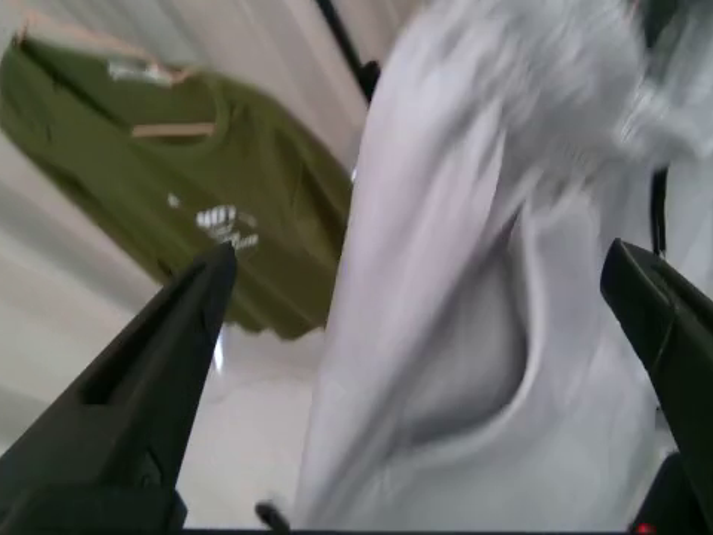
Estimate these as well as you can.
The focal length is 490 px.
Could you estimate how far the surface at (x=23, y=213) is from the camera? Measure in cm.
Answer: About 112.8 cm
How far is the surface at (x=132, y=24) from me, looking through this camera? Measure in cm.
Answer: About 113.2 cm
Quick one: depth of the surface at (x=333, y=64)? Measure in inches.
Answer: About 61.8 in
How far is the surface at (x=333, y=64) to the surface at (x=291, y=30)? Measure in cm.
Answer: About 18.7 cm
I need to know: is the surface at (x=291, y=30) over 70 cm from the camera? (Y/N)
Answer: Y
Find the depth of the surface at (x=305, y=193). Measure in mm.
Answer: About 530 mm
